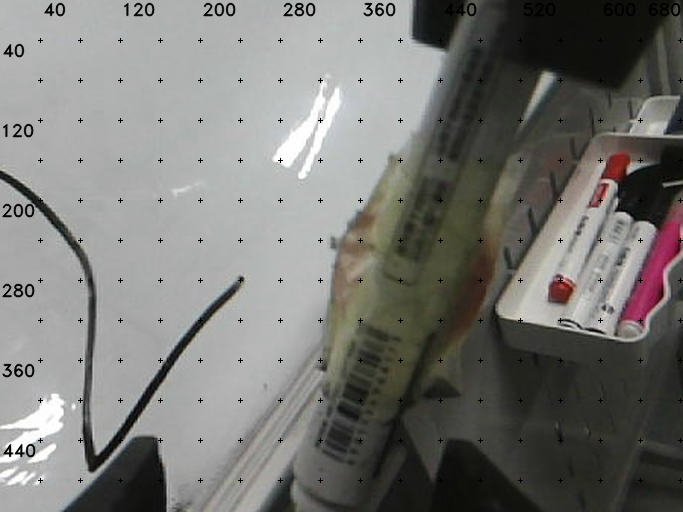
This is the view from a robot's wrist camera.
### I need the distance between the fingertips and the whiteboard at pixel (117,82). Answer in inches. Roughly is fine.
Around 8 in, I'd say.

